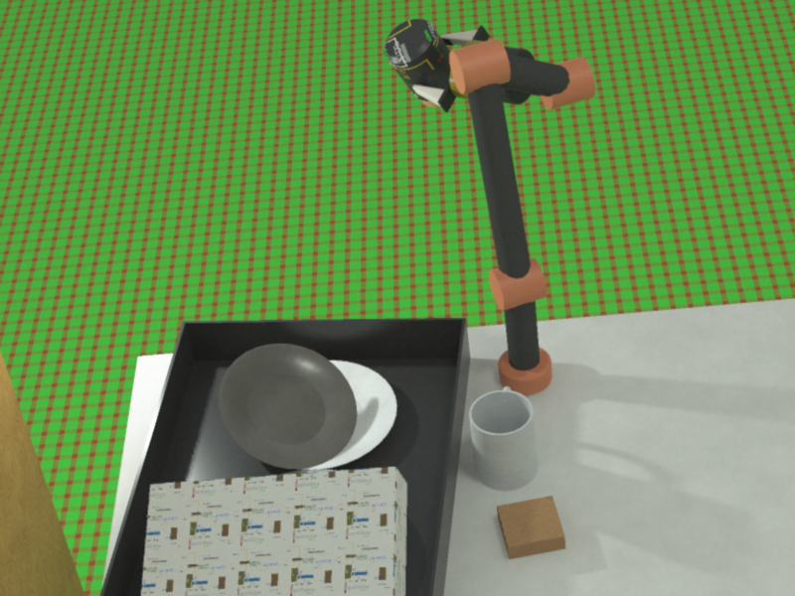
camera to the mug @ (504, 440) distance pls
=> ~2.19 m
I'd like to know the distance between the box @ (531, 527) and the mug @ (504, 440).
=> ~0.11 m
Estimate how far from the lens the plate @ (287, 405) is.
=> ~2.34 m
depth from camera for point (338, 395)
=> ~2.36 m
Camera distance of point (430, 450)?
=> ~2.32 m
